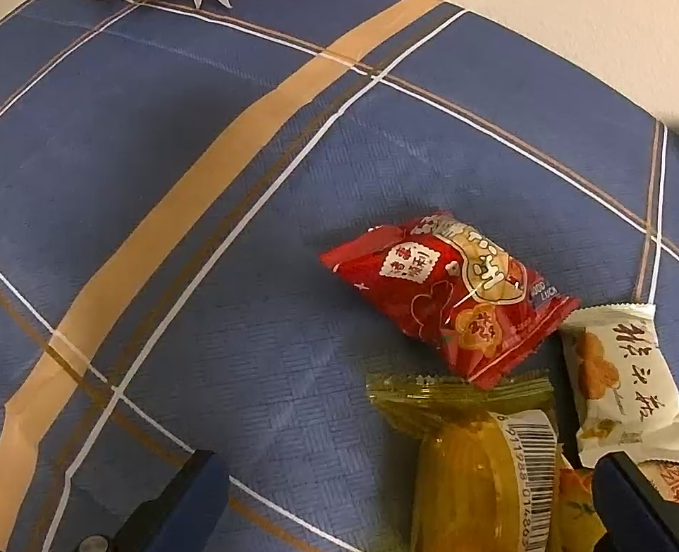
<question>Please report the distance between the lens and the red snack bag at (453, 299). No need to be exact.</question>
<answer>147 millimeters</answer>
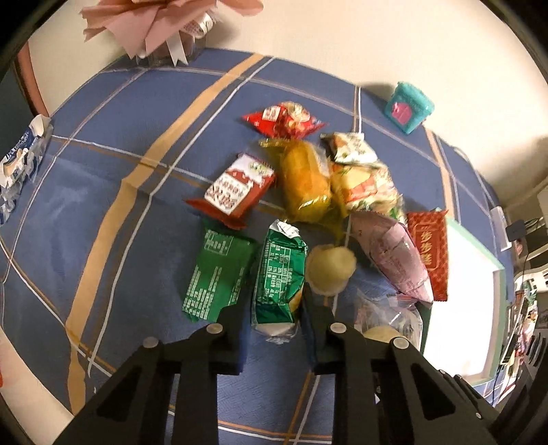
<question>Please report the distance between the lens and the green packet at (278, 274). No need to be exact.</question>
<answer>109 millimeters</answer>
